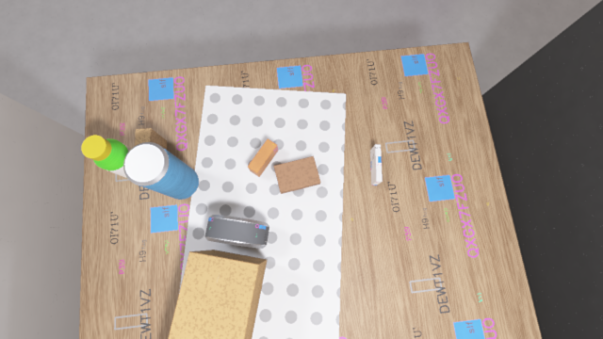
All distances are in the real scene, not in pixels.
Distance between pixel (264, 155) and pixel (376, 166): 16.8 centimeters
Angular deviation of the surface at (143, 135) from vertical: 90 degrees
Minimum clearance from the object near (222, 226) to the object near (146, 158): 5.3 centimeters
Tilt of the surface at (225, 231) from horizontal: 12 degrees
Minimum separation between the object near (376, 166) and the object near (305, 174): 8.1 centimeters
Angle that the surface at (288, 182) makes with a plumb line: 90 degrees
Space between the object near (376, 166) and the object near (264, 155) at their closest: 14.8 centimeters
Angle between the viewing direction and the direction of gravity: 13 degrees
